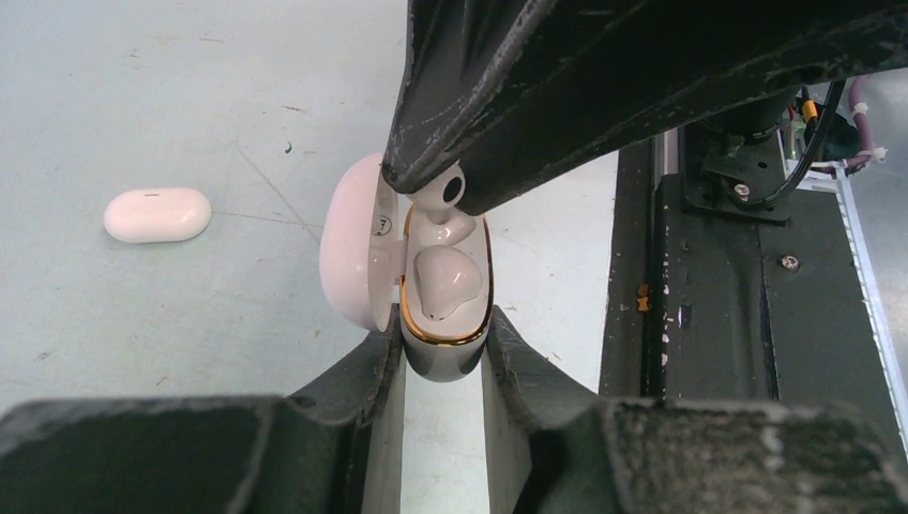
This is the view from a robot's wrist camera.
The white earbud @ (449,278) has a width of 15 millimetres.
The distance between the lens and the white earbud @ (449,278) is 107 millimetres.
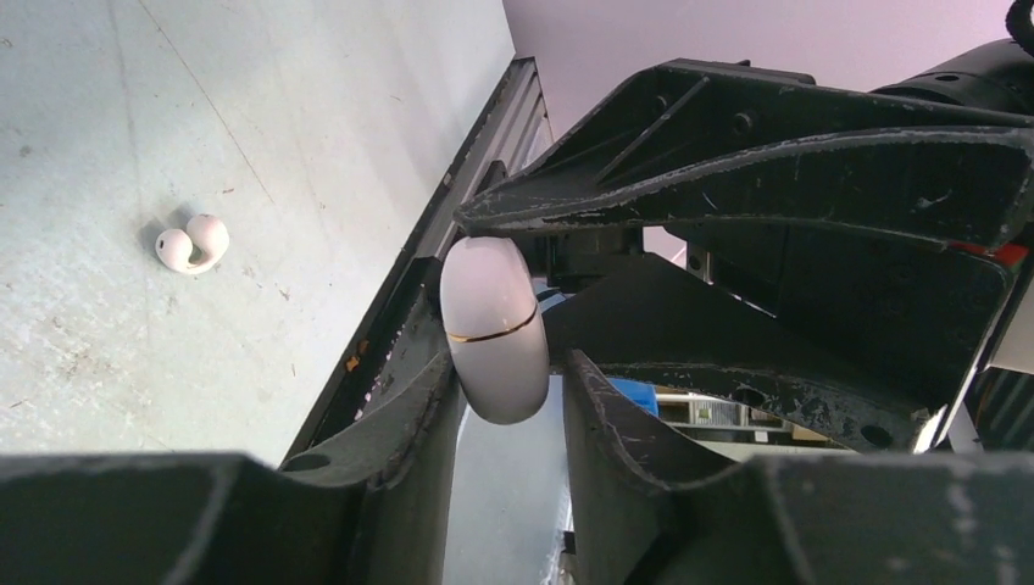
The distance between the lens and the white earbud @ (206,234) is 216 millimetres.
